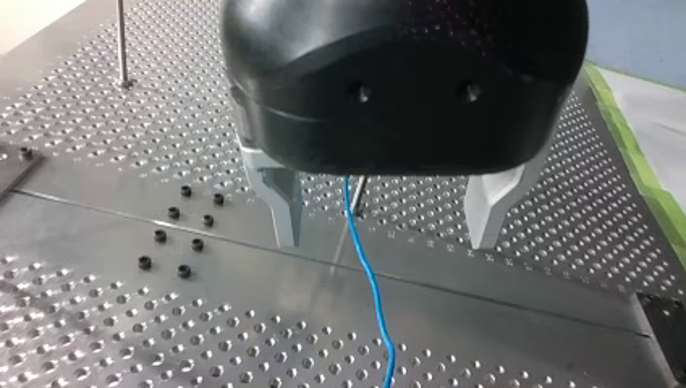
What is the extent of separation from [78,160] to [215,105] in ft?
0.559

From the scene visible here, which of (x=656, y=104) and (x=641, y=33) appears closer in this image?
(x=656, y=104)

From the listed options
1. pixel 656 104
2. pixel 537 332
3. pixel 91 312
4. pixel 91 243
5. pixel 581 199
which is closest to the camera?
pixel 91 312

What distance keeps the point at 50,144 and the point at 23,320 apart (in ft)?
0.667

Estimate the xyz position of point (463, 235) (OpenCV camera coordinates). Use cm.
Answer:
(12.0, 2.7, 51.3)

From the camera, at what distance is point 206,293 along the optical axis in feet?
1.257

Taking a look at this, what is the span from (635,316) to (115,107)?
1.893 feet

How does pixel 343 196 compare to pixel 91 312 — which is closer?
pixel 91 312

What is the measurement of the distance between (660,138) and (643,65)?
0.308 meters

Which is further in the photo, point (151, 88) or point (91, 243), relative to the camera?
point (151, 88)

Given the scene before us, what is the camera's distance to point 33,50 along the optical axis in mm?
567

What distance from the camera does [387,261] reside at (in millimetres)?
460

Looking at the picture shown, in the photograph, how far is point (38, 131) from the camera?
0.474 metres

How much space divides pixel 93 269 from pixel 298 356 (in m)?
0.170

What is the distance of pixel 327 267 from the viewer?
0.435 m

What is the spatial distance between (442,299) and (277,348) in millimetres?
158

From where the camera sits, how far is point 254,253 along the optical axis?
0.427m

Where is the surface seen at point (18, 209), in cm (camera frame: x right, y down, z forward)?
(-26.8, 0.0, 40.1)

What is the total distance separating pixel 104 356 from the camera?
0.327 m

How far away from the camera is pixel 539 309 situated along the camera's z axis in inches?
18.05

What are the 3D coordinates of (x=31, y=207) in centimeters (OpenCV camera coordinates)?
(-26.1, -0.1, 40.6)

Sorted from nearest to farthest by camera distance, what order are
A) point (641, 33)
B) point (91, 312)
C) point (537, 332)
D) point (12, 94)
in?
point (91, 312) < point (537, 332) < point (12, 94) < point (641, 33)

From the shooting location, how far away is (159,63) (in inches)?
24.30
